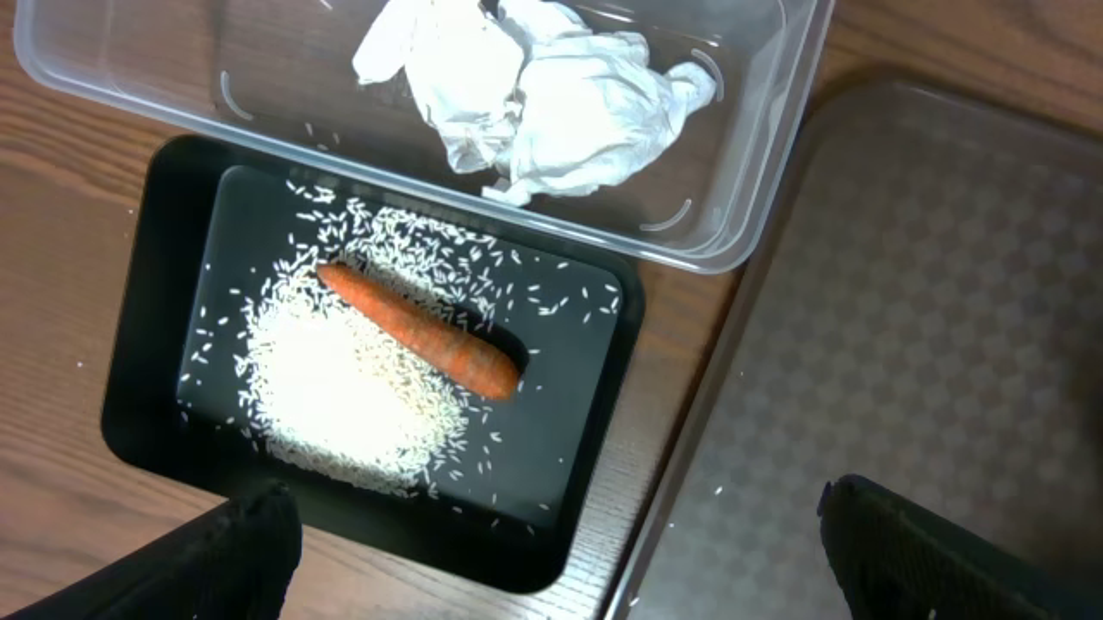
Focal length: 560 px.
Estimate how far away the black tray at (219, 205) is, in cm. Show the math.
Real size ≈ 27.9 cm
Edges: (125, 298), (604, 434)
Apparent size = √((604 − 125)² + (434 − 298)²) = 498 px
Depth = focal length × real size / apparent size = 560 × 27.9 / 498 = 31.4 cm
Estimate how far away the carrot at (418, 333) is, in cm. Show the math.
Real size ≈ 12.7 cm
Edges: (321, 279), (515, 387)
Apparent size = √((515 − 321)² + (387 − 279)²) = 222 px
Depth = focal length × real size / apparent size = 560 × 12.7 / 222 = 32.0 cm
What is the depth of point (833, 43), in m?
0.297
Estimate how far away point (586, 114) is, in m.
0.279
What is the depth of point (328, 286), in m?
0.330
